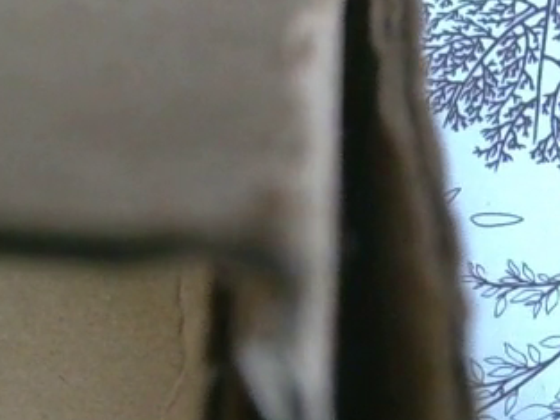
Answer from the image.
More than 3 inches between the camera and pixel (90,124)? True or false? true
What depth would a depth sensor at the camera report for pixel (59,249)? 5.2 inches
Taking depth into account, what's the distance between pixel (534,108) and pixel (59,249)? 3.6 inches
